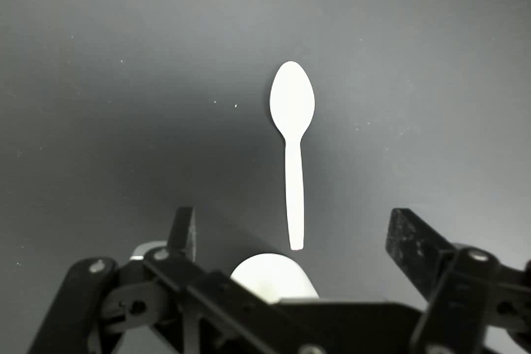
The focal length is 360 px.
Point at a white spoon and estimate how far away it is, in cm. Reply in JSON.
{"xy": [293, 103], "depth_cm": 26.1}
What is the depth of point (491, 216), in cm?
29.0
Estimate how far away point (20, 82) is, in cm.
25.7
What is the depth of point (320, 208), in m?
0.286
